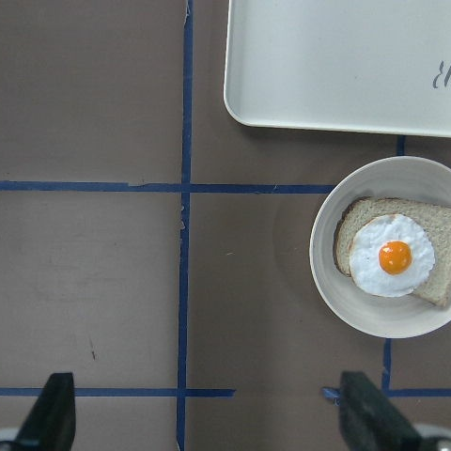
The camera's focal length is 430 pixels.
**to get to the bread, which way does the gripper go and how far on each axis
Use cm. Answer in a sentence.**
Head 28.9cm right, 2.6cm up and 32.0cm forward.

